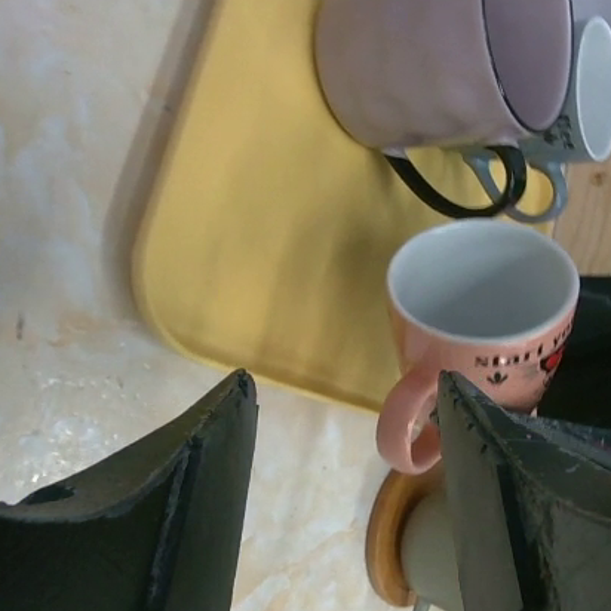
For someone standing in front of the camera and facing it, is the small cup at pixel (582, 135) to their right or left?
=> left
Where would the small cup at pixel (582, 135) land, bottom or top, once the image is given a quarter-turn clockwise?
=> bottom
